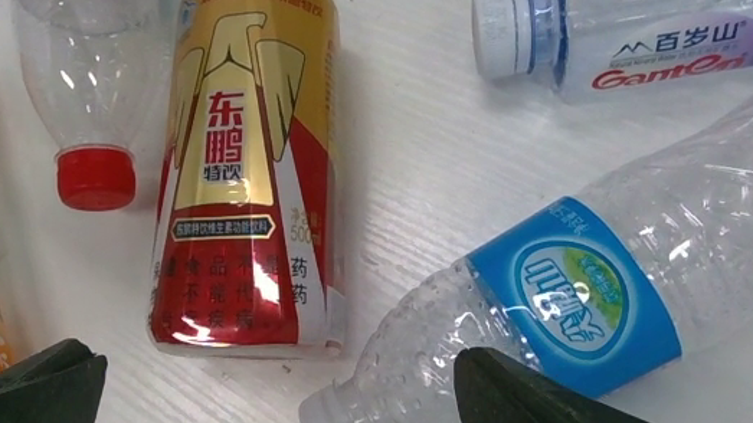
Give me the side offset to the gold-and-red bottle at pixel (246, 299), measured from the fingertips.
Left by 1.0 centimeters
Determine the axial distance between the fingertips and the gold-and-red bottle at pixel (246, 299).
4.3 centimeters
